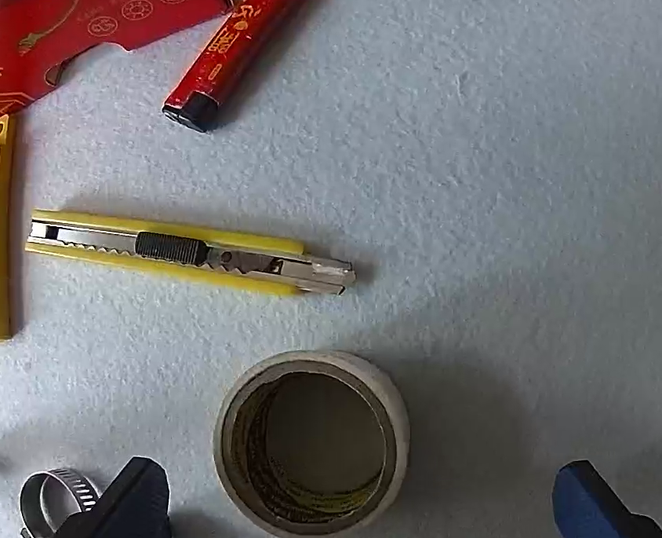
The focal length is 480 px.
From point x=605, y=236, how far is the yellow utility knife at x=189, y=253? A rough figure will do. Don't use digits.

thirteen centimetres

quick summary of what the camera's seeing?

A few workshop-type items, some red and some yellow, are spread out on a pale fuzzy surface, with the gripper's dark fingertips at the bottom.

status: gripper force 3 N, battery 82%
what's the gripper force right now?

3 N

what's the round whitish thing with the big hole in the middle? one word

Tape

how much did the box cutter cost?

Can't tell from the photo.

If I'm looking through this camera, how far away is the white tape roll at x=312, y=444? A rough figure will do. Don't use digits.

fourteen centimetres

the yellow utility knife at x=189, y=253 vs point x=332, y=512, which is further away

the yellow utility knife at x=189, y=253

